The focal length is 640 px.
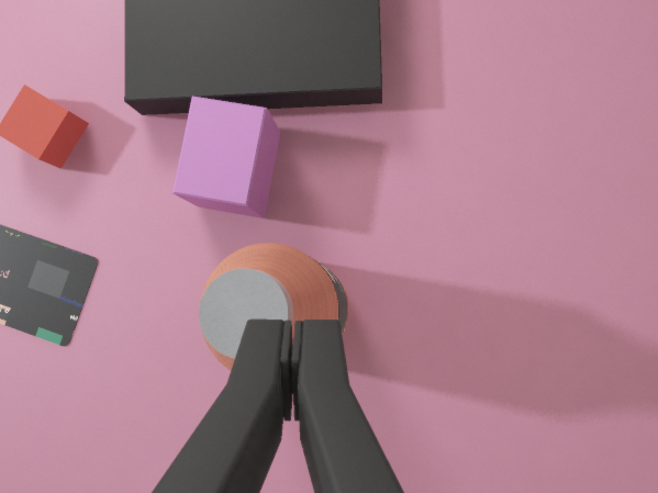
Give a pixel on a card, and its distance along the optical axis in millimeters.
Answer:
(31, 282), 373 millimeters

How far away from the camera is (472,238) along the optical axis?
1.168 feet

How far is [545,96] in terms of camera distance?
1.180 feet

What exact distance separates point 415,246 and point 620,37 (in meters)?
0.163

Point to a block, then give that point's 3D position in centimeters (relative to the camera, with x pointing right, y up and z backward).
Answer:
[227, 157], at (-5.0, 4.4, -32.2)

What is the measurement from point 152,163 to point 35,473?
0.618 feet

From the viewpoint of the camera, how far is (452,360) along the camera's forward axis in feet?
1.152

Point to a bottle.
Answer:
(266, 294)

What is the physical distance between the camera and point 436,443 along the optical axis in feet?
1.142

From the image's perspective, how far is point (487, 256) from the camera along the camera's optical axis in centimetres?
35.5

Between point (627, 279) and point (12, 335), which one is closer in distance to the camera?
point (627, 279)

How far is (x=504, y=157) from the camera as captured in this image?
1.176 feet

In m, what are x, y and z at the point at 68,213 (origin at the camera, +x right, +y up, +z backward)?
(-0.152, 0.019, -0.376)

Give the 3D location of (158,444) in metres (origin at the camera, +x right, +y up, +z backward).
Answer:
(-0.095, -0.111, -0.360)

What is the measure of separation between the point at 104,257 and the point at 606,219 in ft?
0.927

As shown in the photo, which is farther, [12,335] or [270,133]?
[12,335]

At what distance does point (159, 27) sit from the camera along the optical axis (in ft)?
1.157

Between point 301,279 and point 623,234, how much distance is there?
0.202 m

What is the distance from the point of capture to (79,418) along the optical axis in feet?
1.197
